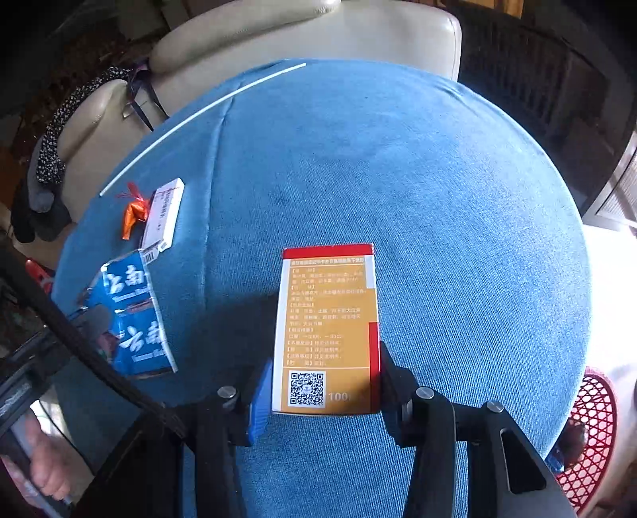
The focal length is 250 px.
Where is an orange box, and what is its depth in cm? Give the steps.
Pixel: (326, 344)
Opposite edges: (276, 329), (378, 329)
Span in pixels = 378 - 276 = 102 px
True span: about 4.5 cm
Depth = focal length * true span / span in pixels = 250 * 4.5 / 102 = 11.0 cm
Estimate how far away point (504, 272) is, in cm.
14.9
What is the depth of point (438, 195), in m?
0.189
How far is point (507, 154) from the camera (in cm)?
20.0
